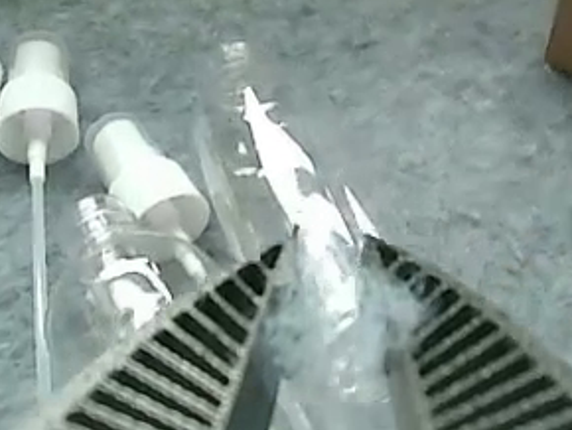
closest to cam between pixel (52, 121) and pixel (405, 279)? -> Pixel (405, 279)
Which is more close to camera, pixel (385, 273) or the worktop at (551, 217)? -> Pixel (385, 273)
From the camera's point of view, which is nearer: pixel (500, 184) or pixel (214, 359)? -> Pixel (214, 359)
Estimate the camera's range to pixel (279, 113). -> Approximately 11.2 inches
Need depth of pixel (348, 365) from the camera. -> Approximately 4.6 inches
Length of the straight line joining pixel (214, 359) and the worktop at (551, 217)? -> Approximately 6.9 inches
